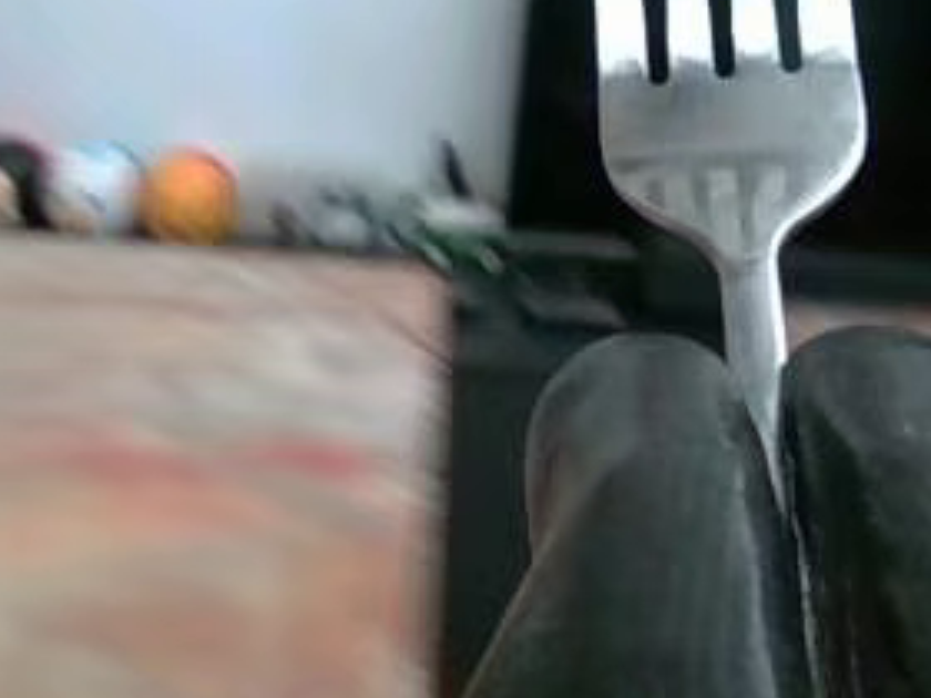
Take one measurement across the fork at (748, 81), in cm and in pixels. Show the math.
True size ≈ 2.3 cm
Edge pixels: (599, 98), (857, 69)
Size in pixels = √((857 − 599)² + (98 − 69)²) = 260 px
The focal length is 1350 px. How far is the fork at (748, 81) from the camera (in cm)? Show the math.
Depth = focal length × true size / size in pixels = 1350 × 2.3 / 260 = 11.9 cm
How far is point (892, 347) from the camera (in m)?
0.093
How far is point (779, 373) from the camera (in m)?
0.108
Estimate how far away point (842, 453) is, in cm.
8.1
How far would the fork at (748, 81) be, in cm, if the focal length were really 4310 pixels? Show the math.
Depth = focal length × true size / size in pixels = 4310 × 2.3 / 260 = 38.1 cm
